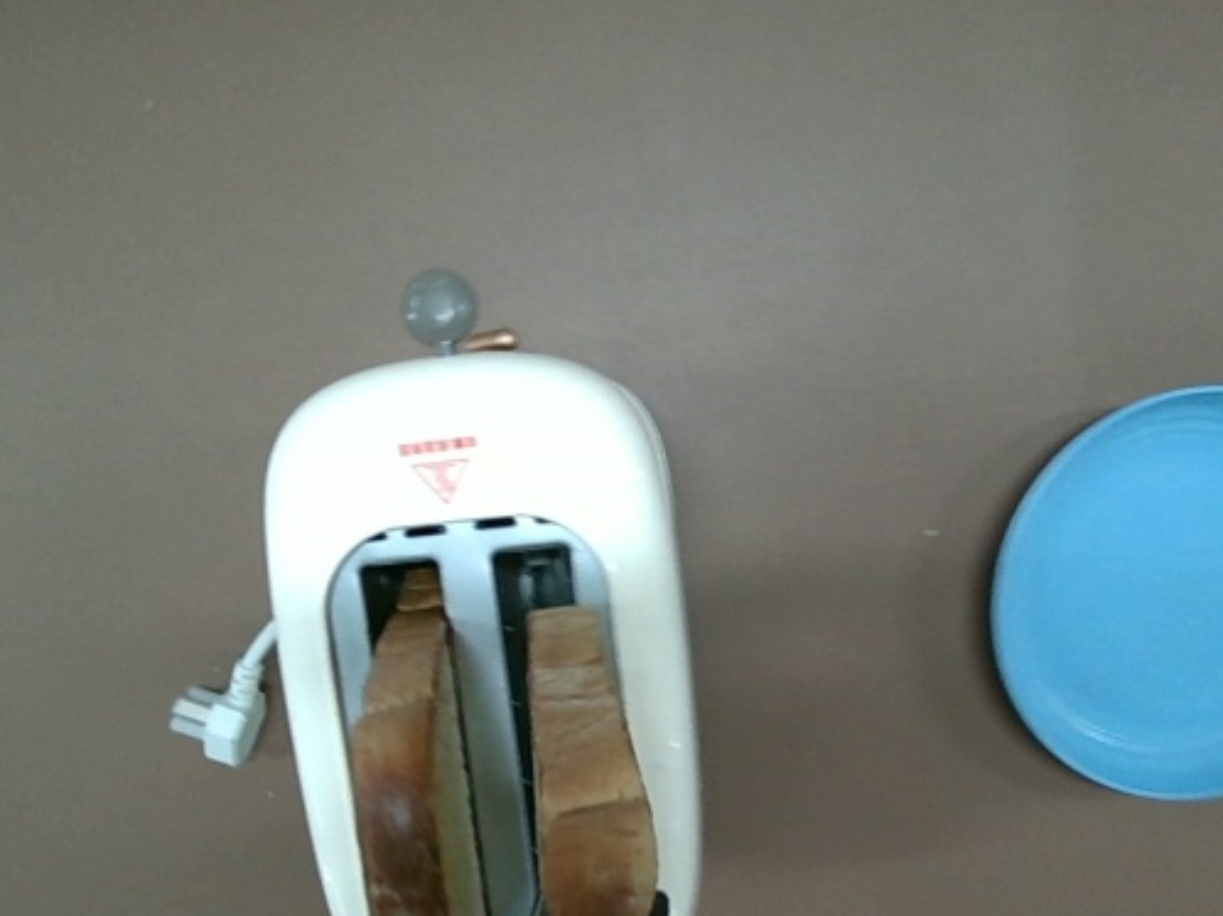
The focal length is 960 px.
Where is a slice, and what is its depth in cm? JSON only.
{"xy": [593, 809], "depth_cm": 14.6}
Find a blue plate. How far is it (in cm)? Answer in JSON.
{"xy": [1204, 568], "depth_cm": 45.9}
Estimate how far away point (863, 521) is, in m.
0.454
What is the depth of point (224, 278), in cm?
42.7
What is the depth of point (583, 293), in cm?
43.3
